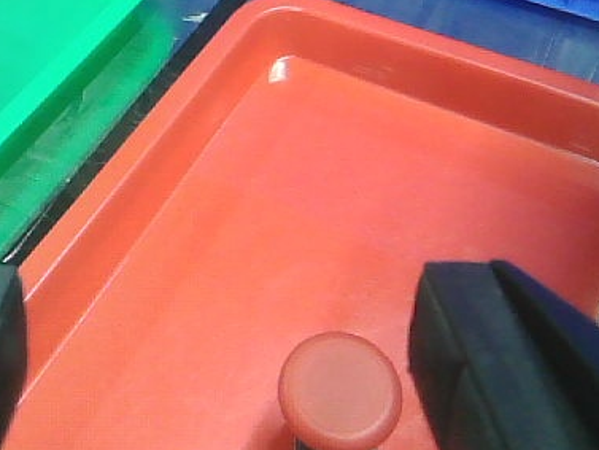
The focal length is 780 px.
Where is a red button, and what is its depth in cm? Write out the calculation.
Position in the image: (340, 390)
Edge pixels: (278, 395), (401, 395)
Size in the image = 401 - 278 = 123 px
Physical size ≈ 3.8 cm
Depth = focal length · physical size / size in the image = 780 · 3.8 / 123 = 24.1 cm
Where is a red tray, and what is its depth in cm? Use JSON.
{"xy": [337, 147], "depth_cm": 40.4}
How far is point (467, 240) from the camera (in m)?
0.364
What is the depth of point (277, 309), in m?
0.345
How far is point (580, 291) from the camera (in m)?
0.344
